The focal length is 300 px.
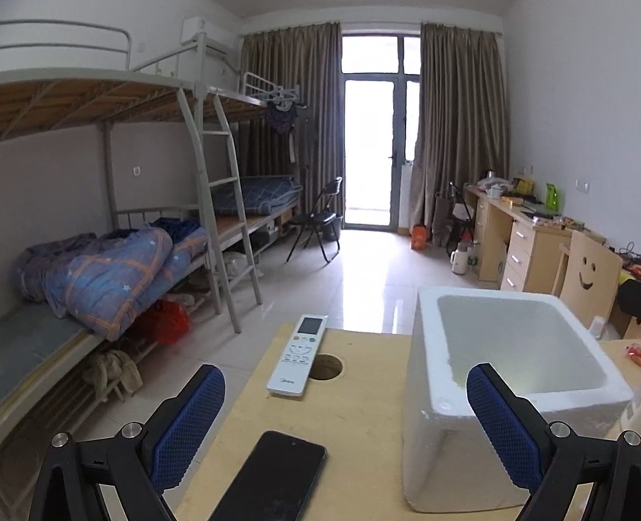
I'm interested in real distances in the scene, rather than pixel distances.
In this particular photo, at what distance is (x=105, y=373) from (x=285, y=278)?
5.290 feet

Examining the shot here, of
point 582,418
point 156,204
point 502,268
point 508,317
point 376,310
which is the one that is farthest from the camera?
point 156,204

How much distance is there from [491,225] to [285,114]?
2036 millimetres

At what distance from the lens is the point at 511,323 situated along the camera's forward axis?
269 mm

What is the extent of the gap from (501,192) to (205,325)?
254.6cm

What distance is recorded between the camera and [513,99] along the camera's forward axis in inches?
98.58

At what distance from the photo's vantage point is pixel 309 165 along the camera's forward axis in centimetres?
345.0

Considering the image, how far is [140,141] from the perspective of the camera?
2121 millimetres

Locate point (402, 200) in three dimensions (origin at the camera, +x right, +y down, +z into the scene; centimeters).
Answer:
(100.6, -75.6, 356.6)

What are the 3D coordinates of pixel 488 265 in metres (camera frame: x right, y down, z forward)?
(1.428, 0.025, 2.263)

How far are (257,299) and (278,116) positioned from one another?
1.640 m

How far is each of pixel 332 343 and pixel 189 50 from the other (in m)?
3.358

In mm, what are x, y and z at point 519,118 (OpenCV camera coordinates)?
(2080, -1583, 2421)

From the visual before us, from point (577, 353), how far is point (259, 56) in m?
4.170

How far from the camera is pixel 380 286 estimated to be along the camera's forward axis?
2302mm

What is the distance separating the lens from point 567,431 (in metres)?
0.051

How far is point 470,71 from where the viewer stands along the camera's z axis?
265.1 cm

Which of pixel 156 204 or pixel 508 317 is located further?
pixel 156 204

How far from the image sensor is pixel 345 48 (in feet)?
10.057

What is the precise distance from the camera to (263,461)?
0.255 meters

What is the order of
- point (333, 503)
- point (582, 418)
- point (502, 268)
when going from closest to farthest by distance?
point (582, 418) → point (333, 503) → point (502, 268)

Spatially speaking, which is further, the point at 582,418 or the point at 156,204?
the point at 156,204

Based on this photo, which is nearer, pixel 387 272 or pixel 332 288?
pixel 332 288
